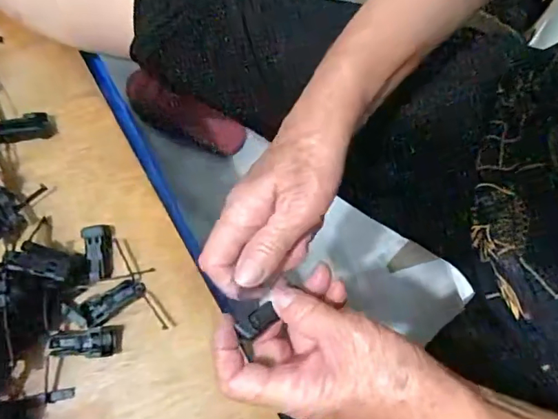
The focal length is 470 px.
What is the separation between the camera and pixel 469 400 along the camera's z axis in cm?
23.2

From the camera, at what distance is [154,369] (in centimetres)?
36.3

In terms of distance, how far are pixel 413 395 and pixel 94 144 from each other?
13.31 inches

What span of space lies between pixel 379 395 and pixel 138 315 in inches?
8.41

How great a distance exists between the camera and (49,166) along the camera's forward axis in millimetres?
421

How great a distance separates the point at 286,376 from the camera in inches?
10.16

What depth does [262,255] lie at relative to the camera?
0.908ft

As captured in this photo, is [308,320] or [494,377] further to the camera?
[494,377]

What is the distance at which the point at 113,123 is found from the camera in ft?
1.428

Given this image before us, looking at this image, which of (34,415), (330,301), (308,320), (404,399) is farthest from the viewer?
(34,415)

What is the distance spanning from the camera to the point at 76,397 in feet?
1.164

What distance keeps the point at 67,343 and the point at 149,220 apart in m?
0.114

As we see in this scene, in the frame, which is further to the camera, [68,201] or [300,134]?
[68,201]

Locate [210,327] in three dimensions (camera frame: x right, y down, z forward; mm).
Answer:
(-53, 92, 369)

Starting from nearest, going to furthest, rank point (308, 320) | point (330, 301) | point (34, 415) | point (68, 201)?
point (308, 320) < point (330, 301) < point (34, 415) < point (68, 201)

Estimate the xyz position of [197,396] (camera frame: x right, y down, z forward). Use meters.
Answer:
(-0.061, 0.140, 0.356)

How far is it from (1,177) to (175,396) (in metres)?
0.240

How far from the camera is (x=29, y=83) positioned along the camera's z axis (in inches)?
17.88

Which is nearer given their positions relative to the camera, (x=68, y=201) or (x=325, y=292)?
(x=325, y=292)

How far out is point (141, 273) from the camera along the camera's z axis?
387 millimetres

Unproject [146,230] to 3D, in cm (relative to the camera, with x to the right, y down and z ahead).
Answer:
(-11.2, 1.8, 40.2)

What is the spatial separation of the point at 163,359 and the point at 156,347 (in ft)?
0.035

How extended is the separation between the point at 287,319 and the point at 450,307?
0.487m
